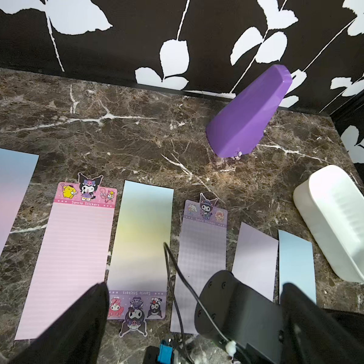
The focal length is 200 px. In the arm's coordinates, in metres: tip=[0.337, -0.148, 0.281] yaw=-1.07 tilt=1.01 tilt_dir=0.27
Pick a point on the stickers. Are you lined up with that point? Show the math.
Stickers: pixel (73, 262)
Spot straight below the gripper: (130, 295)
Gap right in the image ≈ -0.089 m
Gap up in the image ≈ 0.042 m
Image right, in the arm's axes = (cos(yaw), sin(yaw)) = (cos(-1.07), sin(-1.07)) = (0.480, -0.877)
Image up, in the arm's axes = (-sin(yaw), cos(yaw)) = (0.877, 0.480)
Move = gap right × image right + gap up × image up = -0.089 × (0.480, -0.877) + 0.042 × (0.877, 0.480) = (-0.006, 0.098) m
Goal = tip + move = (0.337, -0.148) + (-0.006, 0.098) = (0.331, -0.050) m
Distance to move = √((-0.006)² + 0.098²) = 0.098 m
Lined up (within 0.02 m)? 0.098 ≥ 0.02, so no
